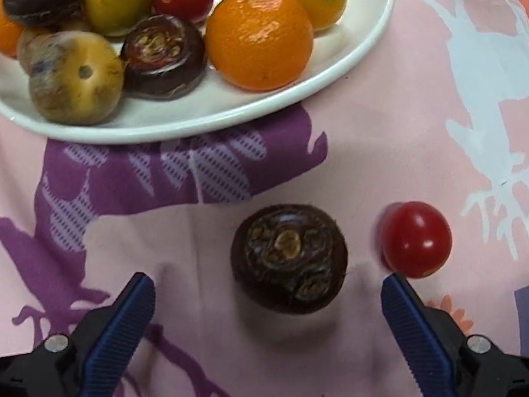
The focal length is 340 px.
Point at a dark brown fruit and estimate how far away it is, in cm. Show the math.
Location: (287, 251)
Opposite edges: (231, 259), (347, 259)
Apparent span = 347 - 231 = 116 px
Actual span ≈ 4.3 cm
Depth = focal length · actual span / apparent span = 340 · 4.3 / 116 = 12.6 cm
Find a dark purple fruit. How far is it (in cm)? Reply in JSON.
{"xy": [165, 56], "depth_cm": 13.2}
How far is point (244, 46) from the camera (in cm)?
12.2
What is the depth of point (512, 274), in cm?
13.9
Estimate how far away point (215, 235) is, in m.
0.137
